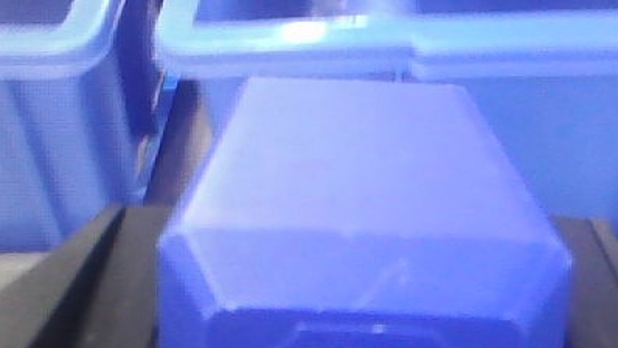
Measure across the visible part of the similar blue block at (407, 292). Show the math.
True span: about 4.2 cm
Endpoints: (160, 292), (567, 292)
Span in the image = 567 - 160 = 407 px
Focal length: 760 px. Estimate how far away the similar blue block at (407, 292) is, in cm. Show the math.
Distance from the camera = focal length * true span / span in the image = 760 * 4.2 / 407 = 7.8 cm
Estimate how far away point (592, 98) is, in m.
0.36
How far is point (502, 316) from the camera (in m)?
0.07
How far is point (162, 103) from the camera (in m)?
0.51
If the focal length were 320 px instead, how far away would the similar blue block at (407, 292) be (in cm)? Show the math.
Distance from the camera = focal length * true span / span in the image = 320 * 4.2 / 407 = 3.3 cm
